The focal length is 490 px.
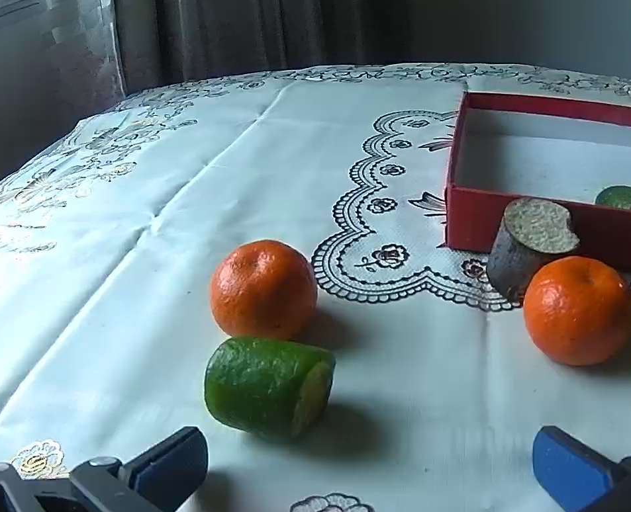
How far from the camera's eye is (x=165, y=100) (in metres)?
0.604

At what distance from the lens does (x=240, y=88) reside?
57.9 cm

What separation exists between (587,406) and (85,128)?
2.036ft

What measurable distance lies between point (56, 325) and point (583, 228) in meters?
0.265

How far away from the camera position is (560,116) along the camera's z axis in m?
0.345

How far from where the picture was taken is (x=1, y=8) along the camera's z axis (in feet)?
2.125

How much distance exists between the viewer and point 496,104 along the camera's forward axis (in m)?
0.359

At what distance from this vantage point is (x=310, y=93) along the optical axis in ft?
1.677

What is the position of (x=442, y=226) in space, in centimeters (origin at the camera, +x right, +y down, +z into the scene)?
(6.8, -1.7, 26.1)

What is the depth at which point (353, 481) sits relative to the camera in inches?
5.54

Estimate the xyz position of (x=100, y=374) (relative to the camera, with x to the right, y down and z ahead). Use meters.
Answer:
(-0.095, 0.049, 0.198)

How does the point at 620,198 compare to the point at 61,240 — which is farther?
the point at 61,240

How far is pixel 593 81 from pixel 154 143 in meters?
0.520

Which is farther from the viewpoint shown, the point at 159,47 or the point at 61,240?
the point at 159,47

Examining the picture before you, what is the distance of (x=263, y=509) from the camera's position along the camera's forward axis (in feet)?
0.449

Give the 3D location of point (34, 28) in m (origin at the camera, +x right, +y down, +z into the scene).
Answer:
(-0.503, -0.412, 0.704)

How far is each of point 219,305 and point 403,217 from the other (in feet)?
0.420

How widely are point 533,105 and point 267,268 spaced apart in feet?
0.906

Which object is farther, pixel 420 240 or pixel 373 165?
pixel 373 165

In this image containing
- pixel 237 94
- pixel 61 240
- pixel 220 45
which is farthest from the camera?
pixel 220 45

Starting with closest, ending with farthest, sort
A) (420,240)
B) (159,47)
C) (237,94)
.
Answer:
(420,240)
(237,94)
(159,47)

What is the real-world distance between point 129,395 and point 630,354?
0.671ft

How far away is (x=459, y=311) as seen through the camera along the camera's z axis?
0.669 feet
